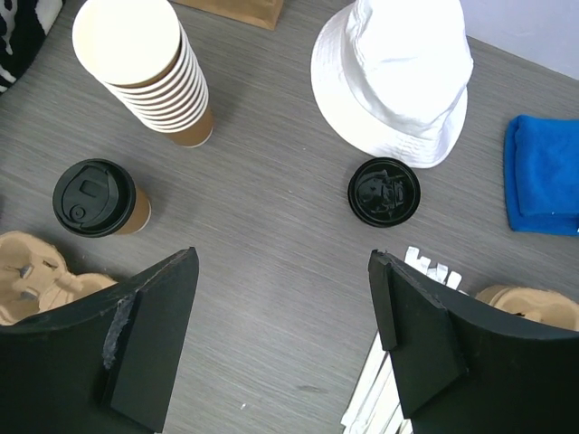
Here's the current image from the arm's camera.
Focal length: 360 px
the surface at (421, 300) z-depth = 3.8 inches.
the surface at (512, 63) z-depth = 20.5 inches.
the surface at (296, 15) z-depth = 20.8 inches.
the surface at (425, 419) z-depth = 3.7 inches.
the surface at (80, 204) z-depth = 14.8 inches.
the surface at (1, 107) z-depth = 19.7 inches.
